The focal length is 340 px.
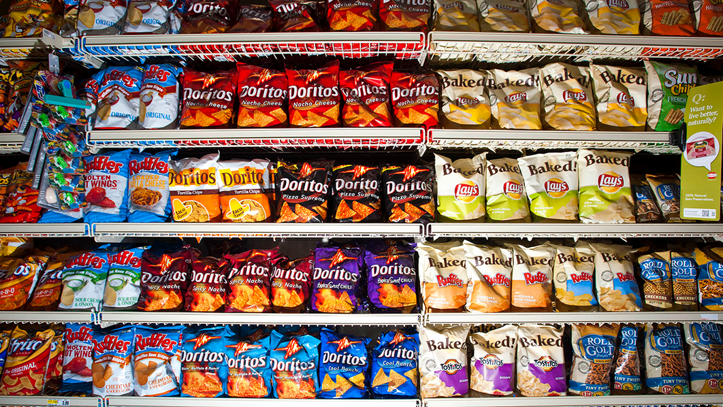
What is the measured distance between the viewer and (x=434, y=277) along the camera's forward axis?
1.72 meters

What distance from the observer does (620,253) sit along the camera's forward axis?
1791mm

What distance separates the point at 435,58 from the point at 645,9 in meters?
1.06

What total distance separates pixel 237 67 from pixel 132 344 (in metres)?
1.57

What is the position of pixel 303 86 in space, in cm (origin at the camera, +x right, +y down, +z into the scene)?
(-29, -60, 174)

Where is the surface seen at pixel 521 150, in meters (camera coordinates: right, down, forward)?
(0.96, -0.32, 2.04)

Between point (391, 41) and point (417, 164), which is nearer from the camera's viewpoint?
point (391, 41)

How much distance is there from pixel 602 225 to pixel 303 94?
64.8 inches

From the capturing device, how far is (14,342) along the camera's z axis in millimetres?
1843

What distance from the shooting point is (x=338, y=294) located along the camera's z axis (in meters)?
1.73

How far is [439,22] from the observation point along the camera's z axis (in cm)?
169

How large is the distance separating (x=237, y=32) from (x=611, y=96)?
1921 mm

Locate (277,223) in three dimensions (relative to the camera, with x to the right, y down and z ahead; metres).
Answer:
(-0.42, 0.10, 1.72)

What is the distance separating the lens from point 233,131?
1.68m

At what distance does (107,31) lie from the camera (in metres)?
1.72

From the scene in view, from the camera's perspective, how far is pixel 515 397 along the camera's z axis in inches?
68.6

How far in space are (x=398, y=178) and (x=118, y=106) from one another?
1.49 metres

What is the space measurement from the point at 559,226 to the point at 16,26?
295 centimetres

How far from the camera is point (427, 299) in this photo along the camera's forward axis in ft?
5.64
